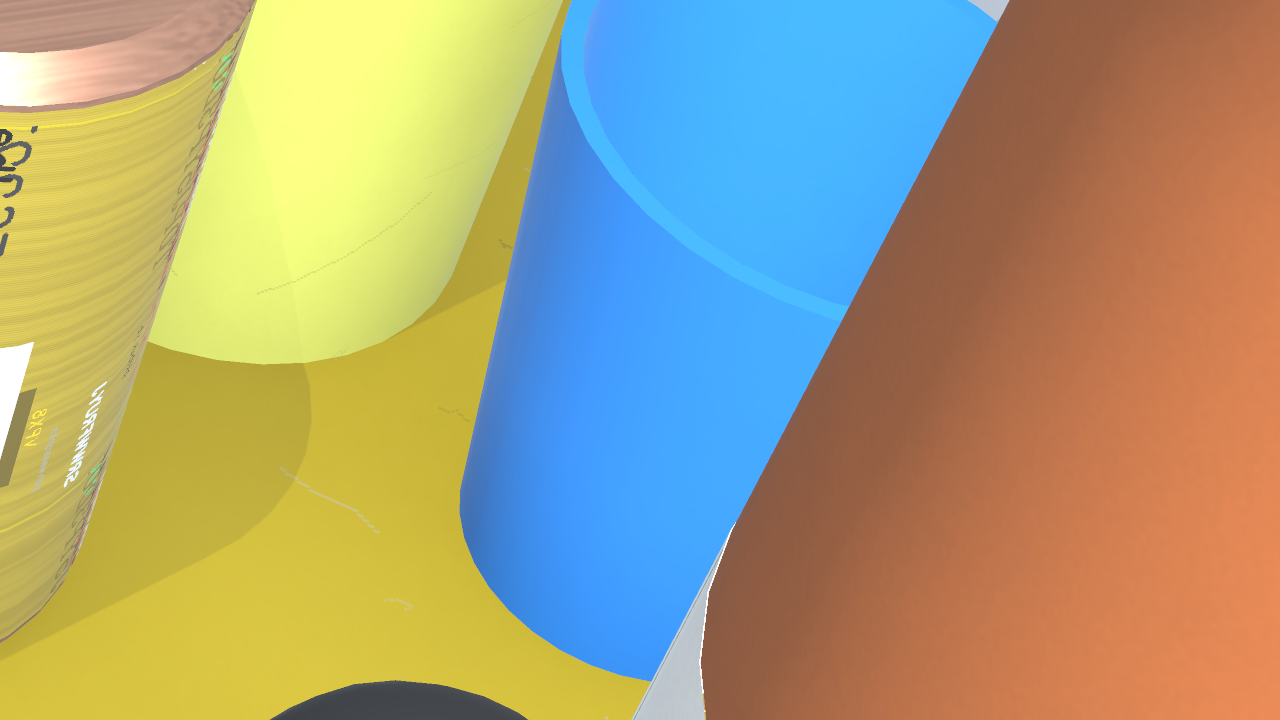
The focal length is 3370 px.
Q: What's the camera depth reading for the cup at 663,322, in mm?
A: 422 millimetres or so.
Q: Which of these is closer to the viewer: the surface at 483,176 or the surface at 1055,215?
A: The closer one is the surface at 1055,215.
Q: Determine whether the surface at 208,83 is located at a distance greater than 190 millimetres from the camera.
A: yes
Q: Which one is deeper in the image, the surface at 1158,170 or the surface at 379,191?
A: The surface at 379,191, I'd say.
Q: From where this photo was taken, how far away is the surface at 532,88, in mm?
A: Maybe 559 millimetres.
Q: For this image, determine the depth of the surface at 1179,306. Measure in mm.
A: Somewhere near 207 millimetres.
